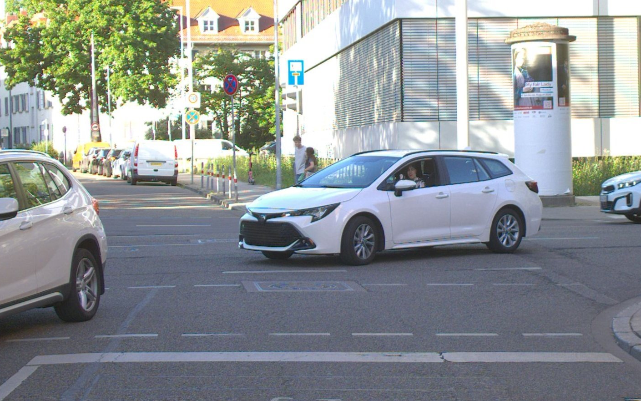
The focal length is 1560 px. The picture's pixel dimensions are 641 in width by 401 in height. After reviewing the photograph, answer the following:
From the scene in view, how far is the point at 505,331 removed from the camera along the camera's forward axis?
13188 mm

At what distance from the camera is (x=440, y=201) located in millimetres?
20191

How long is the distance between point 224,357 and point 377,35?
44.0 metres

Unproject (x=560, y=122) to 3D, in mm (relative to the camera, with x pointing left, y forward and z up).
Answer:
(-5553, 35983, 1799)

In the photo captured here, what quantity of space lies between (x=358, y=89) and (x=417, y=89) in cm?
1484

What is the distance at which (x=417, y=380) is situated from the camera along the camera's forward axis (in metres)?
10.5

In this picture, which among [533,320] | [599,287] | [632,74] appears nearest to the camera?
[533,320]

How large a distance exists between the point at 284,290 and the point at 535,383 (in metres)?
6.07

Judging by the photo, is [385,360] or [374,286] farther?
[374,286]

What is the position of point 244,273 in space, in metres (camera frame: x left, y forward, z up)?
(0.91, 18.59, -0.87)

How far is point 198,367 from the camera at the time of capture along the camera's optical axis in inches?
433

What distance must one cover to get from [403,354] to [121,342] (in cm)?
230

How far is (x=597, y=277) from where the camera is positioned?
17.8 m

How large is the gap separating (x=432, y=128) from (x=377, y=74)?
29.2ft

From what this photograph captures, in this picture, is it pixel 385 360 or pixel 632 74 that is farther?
pixel 632 74

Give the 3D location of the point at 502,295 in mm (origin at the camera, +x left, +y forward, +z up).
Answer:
(-1878, 16037, -973)

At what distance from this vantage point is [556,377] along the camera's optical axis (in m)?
10.7

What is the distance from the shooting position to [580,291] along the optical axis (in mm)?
16403

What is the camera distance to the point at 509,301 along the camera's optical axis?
50.9 feet

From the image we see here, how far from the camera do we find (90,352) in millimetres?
11874

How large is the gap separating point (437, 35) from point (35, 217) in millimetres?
35289

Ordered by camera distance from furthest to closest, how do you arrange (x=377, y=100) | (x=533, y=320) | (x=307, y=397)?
(x=377, y=100)
(x=533, y=320)
(x=307, y=397)

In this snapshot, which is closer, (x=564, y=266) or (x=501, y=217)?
(x=564, y=266)
